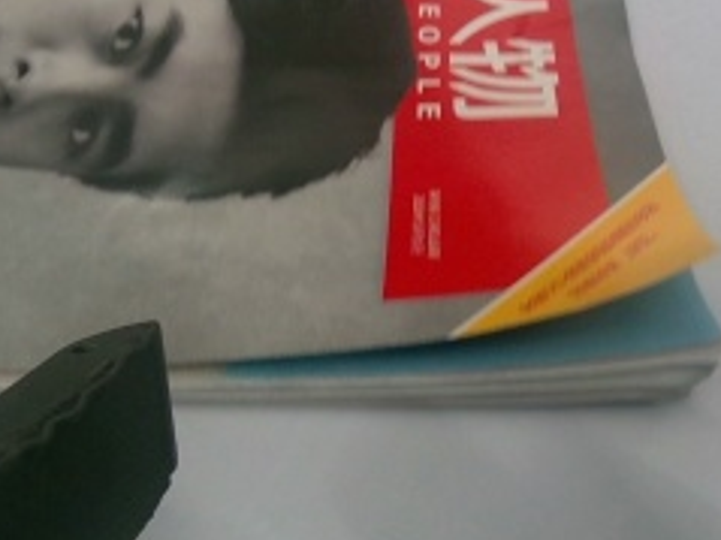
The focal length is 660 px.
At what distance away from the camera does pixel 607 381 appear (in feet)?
0.406

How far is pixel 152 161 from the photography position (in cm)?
17.0

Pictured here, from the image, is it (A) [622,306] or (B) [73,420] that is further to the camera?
(A) [622,306]

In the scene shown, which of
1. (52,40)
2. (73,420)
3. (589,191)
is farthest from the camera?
(52,40)

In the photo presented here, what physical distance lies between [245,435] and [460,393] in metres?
0.043

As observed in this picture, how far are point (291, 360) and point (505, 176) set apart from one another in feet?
0.218

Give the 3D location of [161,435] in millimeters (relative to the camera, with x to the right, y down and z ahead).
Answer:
(-25, 22, 87)

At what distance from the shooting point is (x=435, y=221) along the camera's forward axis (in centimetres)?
15.0

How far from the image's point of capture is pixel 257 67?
18.4 cm

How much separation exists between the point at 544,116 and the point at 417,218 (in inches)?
1.78

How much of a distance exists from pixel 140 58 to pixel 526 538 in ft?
0.520

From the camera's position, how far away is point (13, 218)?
0.164 m

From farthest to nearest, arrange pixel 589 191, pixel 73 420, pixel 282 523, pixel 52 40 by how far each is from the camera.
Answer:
pixel 52 40 → pixel 589 191 → pixel 282 523 → pixel 73 420

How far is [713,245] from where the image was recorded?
5.40 inches

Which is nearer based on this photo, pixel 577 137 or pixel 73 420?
pixel 73 420

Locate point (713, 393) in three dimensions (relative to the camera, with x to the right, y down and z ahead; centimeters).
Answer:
(7.1, 2.5, 12.5)

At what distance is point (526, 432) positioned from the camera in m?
0.124

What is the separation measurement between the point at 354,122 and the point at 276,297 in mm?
53

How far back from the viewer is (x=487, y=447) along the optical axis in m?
0.123

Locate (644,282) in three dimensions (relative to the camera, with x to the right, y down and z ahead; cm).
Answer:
(5.9, 0.2, 13.0)

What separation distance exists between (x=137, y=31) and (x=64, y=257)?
0.076 m

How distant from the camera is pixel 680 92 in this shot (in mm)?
169
